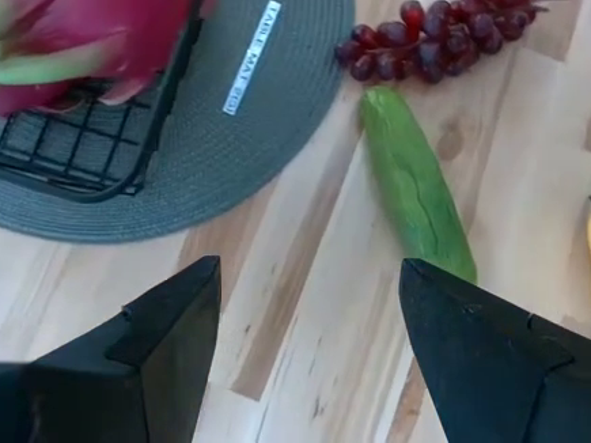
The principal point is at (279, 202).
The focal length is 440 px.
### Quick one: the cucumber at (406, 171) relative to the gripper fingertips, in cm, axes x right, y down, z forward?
7.3, -3.9, 17.7

